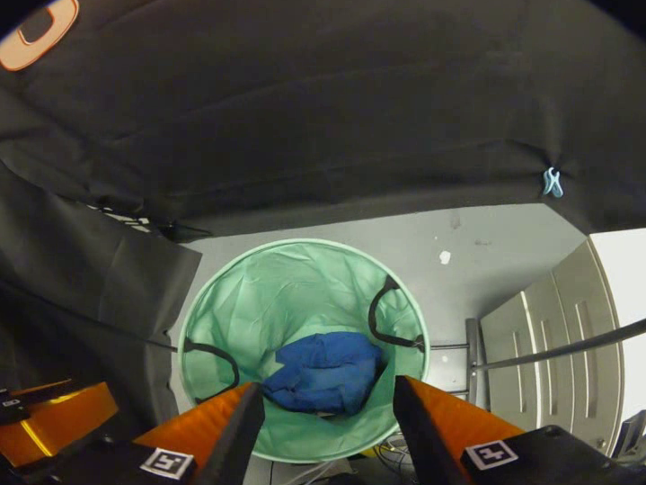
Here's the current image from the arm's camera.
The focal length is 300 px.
Operator: Could you figure out which of the point at (258, 278) and the point at (517, 121) is farther away? Answer in a sentence.
Robot: Comparing how far the point at (258, 278) and the point at (517, 121) are from the camera, the farther is the point at (517, 121).
Operator: For the log: distance between the point at (393, 54) and the round green laundry hamper at (271, 282) in inches? Reply in plain English.
Robot: Straight-line distance, the point at (393, 54) to the round green laundry hamper at (271, 282): 24.1 in.
Operator: Which has more distance from the camera: the point at (260, 233) or the point at (393, 54)? Answer in a sentence.
Robot: Ranking the point at (393, 54) and the point at (260, 233) by depth, the farther comes out as the point at (260, 233).
Operator: So how far away from us is the point at (256, 97) in this picture in inches? Answer in a sentence.
Robot: In camera coordinates, the point at (256, 97) has a depth of 22.4 in.
